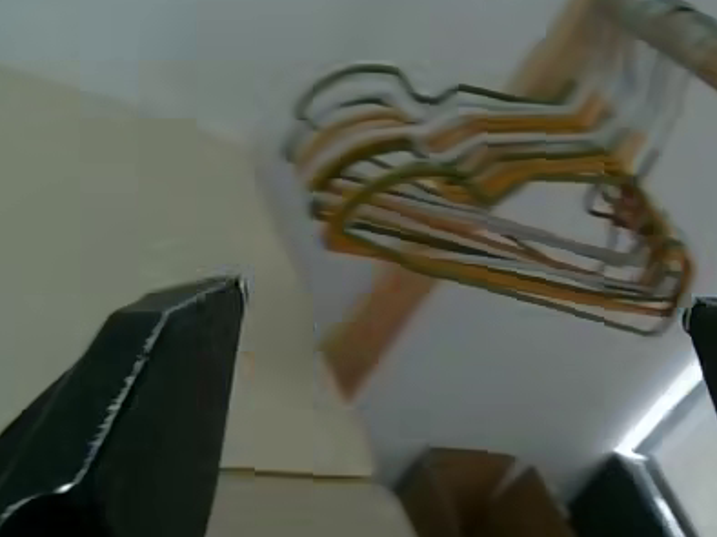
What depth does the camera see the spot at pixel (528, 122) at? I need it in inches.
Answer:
16 inches.
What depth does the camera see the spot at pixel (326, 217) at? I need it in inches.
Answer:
15 inches.
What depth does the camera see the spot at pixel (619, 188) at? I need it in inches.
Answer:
17 inches.
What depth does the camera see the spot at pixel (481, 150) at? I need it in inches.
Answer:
15 inches.
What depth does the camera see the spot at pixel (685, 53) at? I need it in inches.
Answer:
15 inches.
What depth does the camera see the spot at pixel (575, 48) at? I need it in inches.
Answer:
17 inches.
